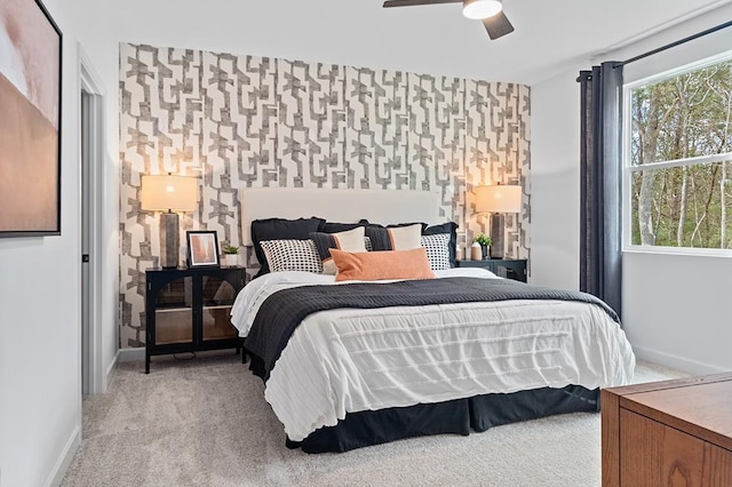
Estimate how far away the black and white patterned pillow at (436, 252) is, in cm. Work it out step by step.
Endpoints: (435, 234), (435, 271)
Actual size ≈ 32.4 cm
Size in the image = 271 - 234 = 37 px
Focal length ≈ 510 px
Distance from the camera = focal length · actual size / size in the image = 510 · 32.4 / 37 = 446.6 cm
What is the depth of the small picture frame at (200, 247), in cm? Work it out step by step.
Endpoints: (202, 230), (202, 267)
Actual size ≈ 30.7 cm
Size in the image = 267 - 230 = 37 px
Distance from the camera = focal length · actual size / size in the image = 510 · 30.7 / 37 = 423.2 cm
